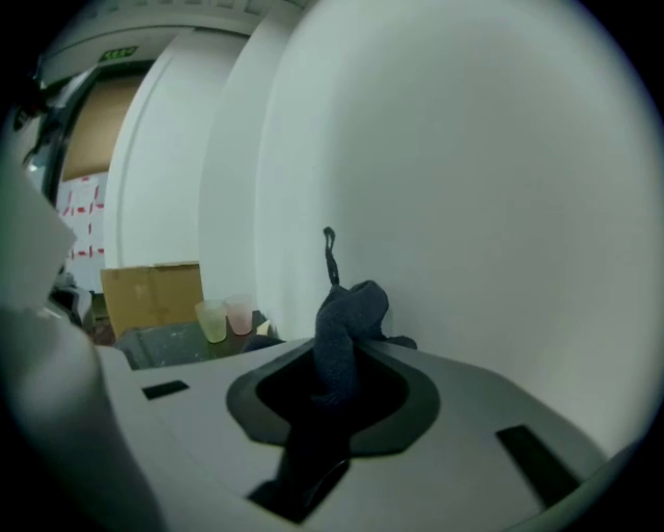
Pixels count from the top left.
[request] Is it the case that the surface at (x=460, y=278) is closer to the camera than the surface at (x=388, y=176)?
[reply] Yes
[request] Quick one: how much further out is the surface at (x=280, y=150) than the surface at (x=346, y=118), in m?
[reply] 0.174
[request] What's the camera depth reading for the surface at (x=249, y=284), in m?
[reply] 0.555
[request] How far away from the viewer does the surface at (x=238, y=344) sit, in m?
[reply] 0.343
